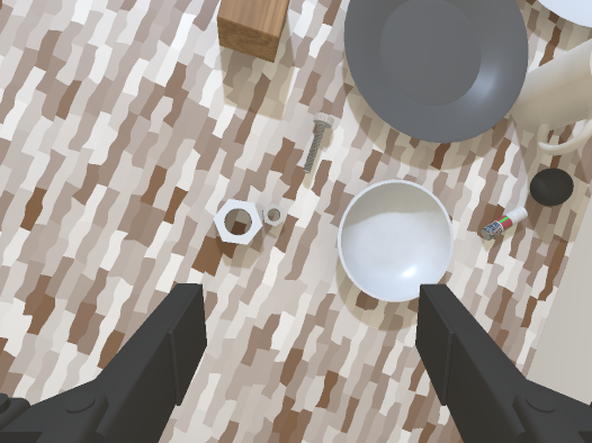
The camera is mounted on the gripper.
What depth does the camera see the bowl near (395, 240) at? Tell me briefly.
Roughly 41.2 cm.
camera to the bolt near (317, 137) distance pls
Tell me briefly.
Depth: 39.4 cm.
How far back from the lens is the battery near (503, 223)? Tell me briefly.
41.8 cm or so.
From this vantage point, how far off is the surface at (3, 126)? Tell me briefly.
36.9 cm or so.
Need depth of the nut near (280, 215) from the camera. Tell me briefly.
Looks like 39.0 cm.
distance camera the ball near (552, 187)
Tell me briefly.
It's 40.3 cm away.
